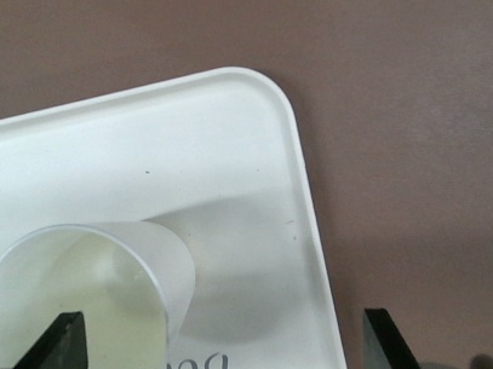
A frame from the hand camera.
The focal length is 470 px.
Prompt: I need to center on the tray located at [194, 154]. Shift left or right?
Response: left

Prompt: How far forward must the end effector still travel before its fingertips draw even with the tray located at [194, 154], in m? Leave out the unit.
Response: 0.097

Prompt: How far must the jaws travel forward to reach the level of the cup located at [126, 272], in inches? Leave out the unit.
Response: 3.4

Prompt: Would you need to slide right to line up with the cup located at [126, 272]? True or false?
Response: false

